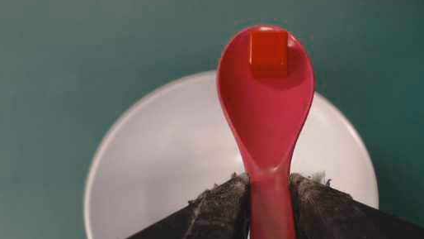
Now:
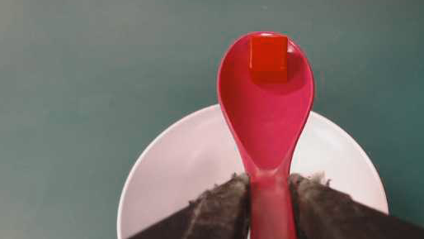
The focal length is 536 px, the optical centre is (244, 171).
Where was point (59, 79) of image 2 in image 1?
[21, 65]
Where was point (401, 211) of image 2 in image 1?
[393, 192]
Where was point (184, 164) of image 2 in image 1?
[156, 150]
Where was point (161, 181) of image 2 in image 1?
[130, 168]
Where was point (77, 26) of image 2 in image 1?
[40, 8]
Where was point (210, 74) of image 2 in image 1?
[184, 54]
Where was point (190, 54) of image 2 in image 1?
[162, 34]
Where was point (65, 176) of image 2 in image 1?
[29, 168]
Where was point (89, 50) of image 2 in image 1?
[53, 33]
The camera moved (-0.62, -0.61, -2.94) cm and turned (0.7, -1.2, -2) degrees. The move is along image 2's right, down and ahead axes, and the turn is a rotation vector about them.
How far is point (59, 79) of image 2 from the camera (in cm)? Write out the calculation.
Same point in image 1: (21, 65)
Lens distortion: small
With the camera's turn undone = (21, 65) rotated by (-0.7, 1.2, 2) degrees = (38, 65)
Disparity in x = 38 − 59 = -21 px
Pixels from centre = 38 − 244 = -206 px
Depth = (focal length × move right − pixels from centre × move ahead) / disparity = (536 × (-0.62) − (-206) × (-2.94)) / (-21) = (-332.32 − 605.64) / (-21) = -937.96 / (-21) = 44.7 cm
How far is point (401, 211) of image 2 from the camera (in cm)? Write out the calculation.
Same point in image 1: (393, 192)
Lens distortion: small
With the camera's turn undone = (393, 192) rotated by (-0.7, 1.2, 2) degrees = (404, 204)
Disparity in y = 204 − 211 = -7 px, too small to triangulate
Estimated depth ≈ 37.3 cm
